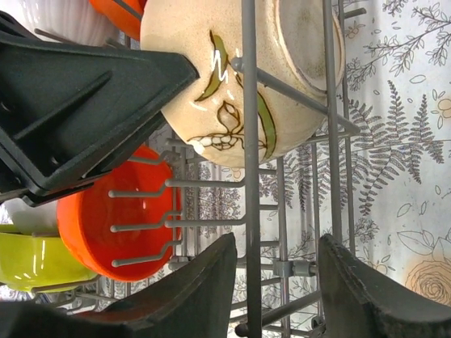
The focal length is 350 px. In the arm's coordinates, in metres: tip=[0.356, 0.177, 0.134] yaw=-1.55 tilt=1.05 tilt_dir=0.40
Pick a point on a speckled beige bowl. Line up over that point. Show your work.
Speckled beige bowl: pixel (190, 27)
Going straight down, the gripper lands at: (373, 232)
Offset right in the image ≈ -0.035 m
Offset up in the image ≈ 0.097 m
Image right, in the arm's axes = (cos(yaw), sin(yaw)) = (cos(-1.55), sin(-1.55)) = (0.021, -1.000)
Image up, in the arm's axes = (-sin(yaw), cos(yaw)) = (1.000, 0.021)
Move = offset right × image right + offset up × image up = -0.035 × (0.021, -1.000) + 0.097 × (1.000, 0.021) = (0.096, 0.037) m
Goal = tip + move = (0.356, 0.177) + (0.096, 0.037) = (0.452, 0.214) m
Distance to move = √(0.096² + 0.037²) = 0.103 m
Lined up to begin with (within 0.02 m)? 0.103 ≥ 0.02, so no
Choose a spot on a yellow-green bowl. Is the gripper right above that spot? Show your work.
Yellow-green bowl: pixel (28, 262)
Going straight down, the gripper lands at: (373, 232)
Offset right in the image ≈ -0.256 m
Offset up in the image ≈ -0.026 m
Image right, in the arm's axes = (cos(yaw), sin(yaw)) = (cos(-1.55), sin(-1.55)) = (0.021, -1.000)
Image up, in the arm's axes = (-sin(yaw), cos(yaw)) = (1.000, 0.021)
Move = offset right × image right + offset up × image up = -0.256 × (0.021, -1.000) + (-0.026) × (1.000, 0.021) = (-0.031, 0.255) m
Goal = tip + move = (0.356, 0.177) + (-0.031, 0.255) = (0.325, 0.432) m
Distance to move = √((-0.031)² + 0.255²) = 0.257 m
Lined up (within 0.02 m)? 0.257 ≥ 0.02, so no
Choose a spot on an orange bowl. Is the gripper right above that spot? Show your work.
Orange bowl: pixel (90, 212)
Going straight down, the gripper lands at: (373, 232)
Offset right in the image ≈ -0.167 m
Offset up in the image ≈ 0.015 m
Image right, in the arm's axes = (cos(yaw), sin(yaw)) = (cos(-1.55), sin(-1.55)) = (0.021, -1.000)
Image up, in the arm's axes = (-sin(yaw), cos(yaw)) = (1.000, 0.021)
Move = offset right × image right + offset up × image up = -0.167 × (0.021, -1.000) + 0.015 × (1.000, 0.021) = (0.011, 0.167) m
Goal = tip + move = (0.356, 0.177) + (0.011, 0.167) = (0.367, 0.344) m
Distance to move = √(0.011² + 0.167²) = 0.167 m
Lined up (within 0.02 m)? 0.167 ≥ 0.02, so no
